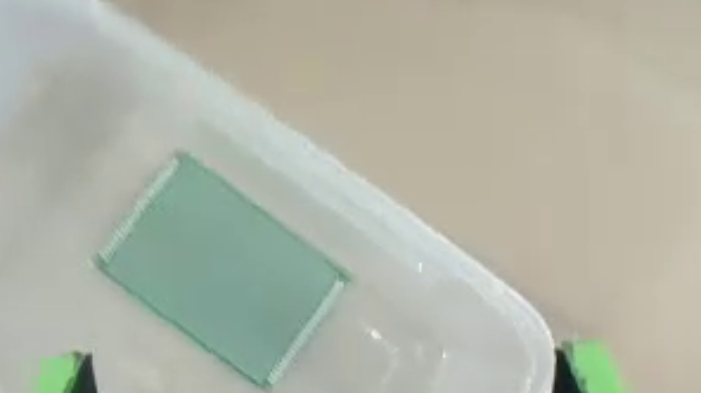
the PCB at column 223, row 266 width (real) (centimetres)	8.1
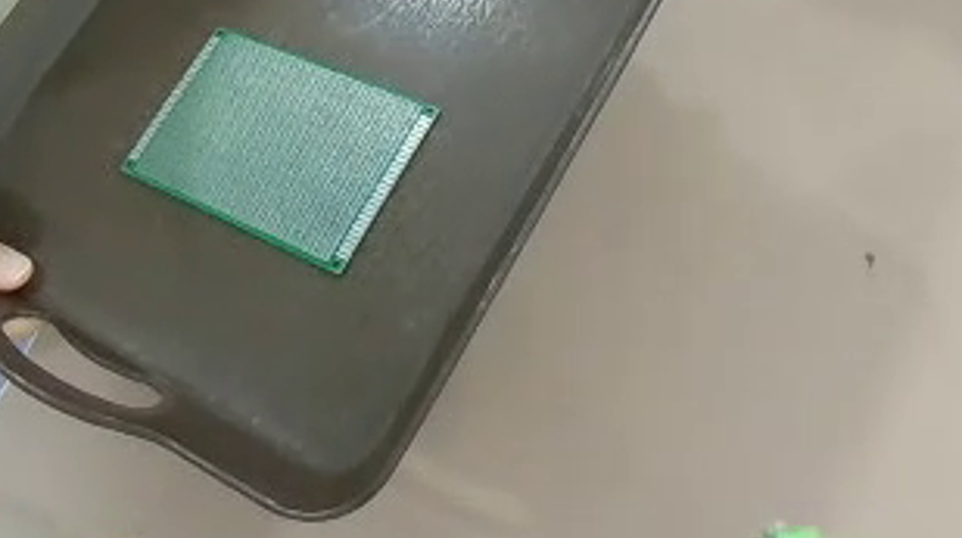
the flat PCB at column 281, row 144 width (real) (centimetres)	8.3
